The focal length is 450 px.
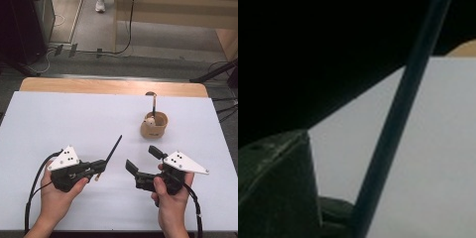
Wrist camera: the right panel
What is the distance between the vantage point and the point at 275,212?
84mm

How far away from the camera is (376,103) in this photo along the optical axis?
572 millimetres

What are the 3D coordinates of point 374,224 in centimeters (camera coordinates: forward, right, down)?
(35.8, 1.4, 8.4)

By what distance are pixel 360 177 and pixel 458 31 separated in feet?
4.351

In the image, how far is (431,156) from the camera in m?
0.411

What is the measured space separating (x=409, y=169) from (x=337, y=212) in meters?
0.244

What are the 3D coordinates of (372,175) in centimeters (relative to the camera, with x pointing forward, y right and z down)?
(15.2, 0.5, 1.9)

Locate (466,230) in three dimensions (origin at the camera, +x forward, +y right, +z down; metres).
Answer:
(0.303, 0.076, 0.079)

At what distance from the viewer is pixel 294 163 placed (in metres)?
0.093

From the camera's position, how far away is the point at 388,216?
1.178 feet

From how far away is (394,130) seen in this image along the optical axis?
144 millimetres

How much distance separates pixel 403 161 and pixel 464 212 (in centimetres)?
11.3

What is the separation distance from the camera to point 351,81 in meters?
1.422

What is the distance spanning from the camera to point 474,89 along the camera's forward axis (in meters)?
0.498

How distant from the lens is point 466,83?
52.1 centimetres

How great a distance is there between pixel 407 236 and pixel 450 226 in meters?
0.033
